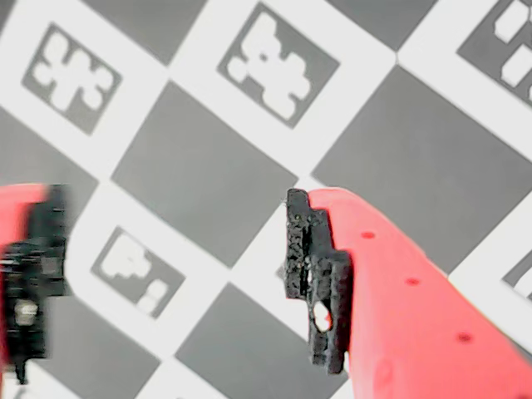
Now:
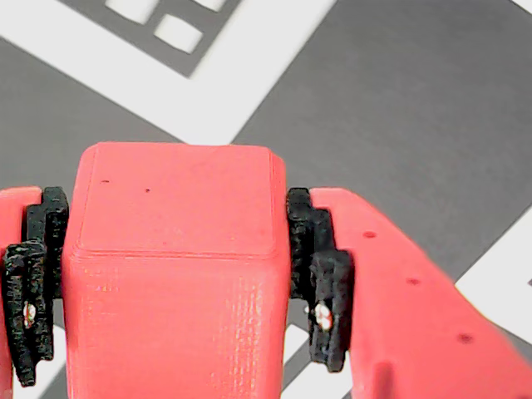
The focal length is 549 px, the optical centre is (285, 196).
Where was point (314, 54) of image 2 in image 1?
[504, 151]
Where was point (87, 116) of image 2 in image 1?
[377, 174]
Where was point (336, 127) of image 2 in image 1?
[514, 191]
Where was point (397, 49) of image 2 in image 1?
out of view
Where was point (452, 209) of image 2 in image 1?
out of view
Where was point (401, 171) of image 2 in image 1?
out of view
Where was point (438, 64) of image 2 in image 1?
out of view
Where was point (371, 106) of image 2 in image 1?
out of view
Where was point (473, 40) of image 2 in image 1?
out of view
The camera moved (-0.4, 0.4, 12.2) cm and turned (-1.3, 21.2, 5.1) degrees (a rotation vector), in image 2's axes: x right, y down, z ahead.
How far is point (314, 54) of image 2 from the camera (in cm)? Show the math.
Match in image 1: (504, 151)
Lens distortion: too large to triangulate
Depth by eye ≈ 12.8 cm
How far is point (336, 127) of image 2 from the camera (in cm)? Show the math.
Match in image 1: (514, 191)
Lens distortion: too large to triangulate
Depth by eye ≈ 13.5 cm
